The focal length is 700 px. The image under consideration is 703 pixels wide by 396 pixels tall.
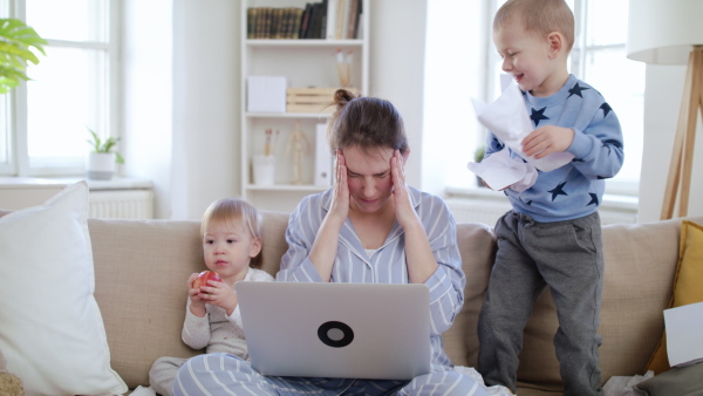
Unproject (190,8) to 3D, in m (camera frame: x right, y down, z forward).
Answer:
(-0.91, -1.07, 3.94)

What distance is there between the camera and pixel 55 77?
402cm

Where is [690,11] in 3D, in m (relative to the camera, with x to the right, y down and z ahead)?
(1.03, -0.57, 2.11)

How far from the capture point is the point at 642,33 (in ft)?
7.30

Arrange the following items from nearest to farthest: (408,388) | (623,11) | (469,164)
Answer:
(408,388) < (469,164) < (623,11)

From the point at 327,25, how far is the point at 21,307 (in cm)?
293

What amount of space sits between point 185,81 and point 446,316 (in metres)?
2.89

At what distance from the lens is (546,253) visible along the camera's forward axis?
164 cm

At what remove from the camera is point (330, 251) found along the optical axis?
1.51m

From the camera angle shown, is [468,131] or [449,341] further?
[468,131]

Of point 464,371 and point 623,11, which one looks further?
point 623,11

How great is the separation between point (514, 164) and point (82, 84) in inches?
129

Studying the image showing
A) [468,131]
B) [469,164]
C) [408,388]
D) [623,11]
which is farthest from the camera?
[468,131]

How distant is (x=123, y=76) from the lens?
13.8 ft

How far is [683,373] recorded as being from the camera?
151 centimetres

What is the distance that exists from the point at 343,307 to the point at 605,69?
288 centimetres

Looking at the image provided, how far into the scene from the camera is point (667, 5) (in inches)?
84.4

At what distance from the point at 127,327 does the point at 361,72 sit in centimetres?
280

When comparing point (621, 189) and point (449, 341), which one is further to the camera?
point (621, 189)

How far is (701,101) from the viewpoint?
7.54ft

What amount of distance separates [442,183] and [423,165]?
0.25 m

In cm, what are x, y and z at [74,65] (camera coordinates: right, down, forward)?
(-163, -78, 409)

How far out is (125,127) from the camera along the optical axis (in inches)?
166
